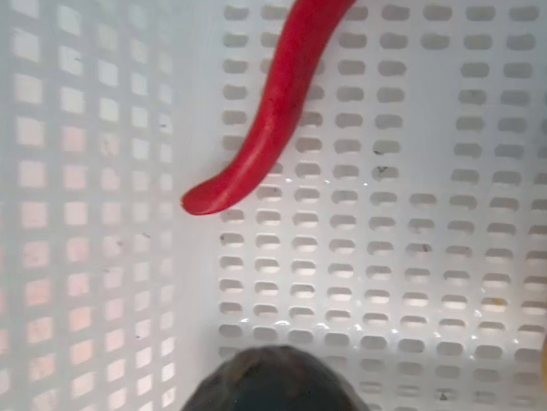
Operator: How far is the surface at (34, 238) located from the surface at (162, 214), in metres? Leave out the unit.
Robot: 0.057
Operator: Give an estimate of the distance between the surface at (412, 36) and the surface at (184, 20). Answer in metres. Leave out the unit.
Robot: 0.093
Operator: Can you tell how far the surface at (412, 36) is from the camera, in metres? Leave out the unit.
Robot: 0.179
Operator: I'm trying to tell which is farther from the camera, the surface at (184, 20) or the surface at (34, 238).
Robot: surface at (184, 20)
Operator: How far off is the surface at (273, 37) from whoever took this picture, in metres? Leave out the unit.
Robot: 0.193
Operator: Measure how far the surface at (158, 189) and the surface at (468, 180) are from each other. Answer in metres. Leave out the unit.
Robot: 0.125
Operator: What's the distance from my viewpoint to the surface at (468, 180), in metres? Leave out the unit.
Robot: 0.177
